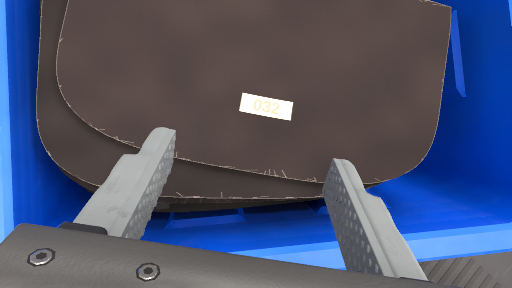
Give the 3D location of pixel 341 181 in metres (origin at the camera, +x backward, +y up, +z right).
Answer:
(-0.146, -0.016, 0.037)

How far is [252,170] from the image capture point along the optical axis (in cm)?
24.2

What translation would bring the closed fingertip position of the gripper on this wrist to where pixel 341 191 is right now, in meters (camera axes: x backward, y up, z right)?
(0.022, -0.012, 0.038)

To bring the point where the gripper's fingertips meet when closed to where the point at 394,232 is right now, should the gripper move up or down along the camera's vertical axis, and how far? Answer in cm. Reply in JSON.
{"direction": "down", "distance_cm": 2.3}

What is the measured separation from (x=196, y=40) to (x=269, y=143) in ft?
0.301

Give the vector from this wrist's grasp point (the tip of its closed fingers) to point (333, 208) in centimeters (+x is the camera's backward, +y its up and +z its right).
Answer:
(1.4, -2.0, 3.7)

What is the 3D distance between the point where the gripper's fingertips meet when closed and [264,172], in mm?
80

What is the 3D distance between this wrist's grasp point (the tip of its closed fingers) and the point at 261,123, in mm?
84

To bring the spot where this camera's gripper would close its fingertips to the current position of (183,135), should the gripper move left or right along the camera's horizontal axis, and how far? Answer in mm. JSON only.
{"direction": "left", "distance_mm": 50}

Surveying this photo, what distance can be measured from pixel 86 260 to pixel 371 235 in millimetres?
88

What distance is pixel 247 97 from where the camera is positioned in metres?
0.245

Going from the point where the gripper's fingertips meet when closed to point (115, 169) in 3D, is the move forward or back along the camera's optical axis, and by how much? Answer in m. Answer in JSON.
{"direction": "back", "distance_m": 0.046}

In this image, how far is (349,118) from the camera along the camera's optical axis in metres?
0.252

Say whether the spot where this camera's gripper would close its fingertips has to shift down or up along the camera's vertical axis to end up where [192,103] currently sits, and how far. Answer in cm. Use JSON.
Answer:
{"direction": "up", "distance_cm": 3.8}

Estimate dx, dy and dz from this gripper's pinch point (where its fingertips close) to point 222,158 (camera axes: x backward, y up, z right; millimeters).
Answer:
(-76, -2, -22)

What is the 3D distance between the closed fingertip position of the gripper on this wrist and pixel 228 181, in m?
0.085

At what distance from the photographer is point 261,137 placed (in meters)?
0.244

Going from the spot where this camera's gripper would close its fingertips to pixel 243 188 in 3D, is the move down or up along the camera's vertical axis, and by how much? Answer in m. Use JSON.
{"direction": "down", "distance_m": 0.024}

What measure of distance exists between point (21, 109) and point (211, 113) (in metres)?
0.125

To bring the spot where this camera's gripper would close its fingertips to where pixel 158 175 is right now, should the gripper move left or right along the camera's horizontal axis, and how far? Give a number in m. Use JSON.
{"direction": "left", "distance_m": 0.035}
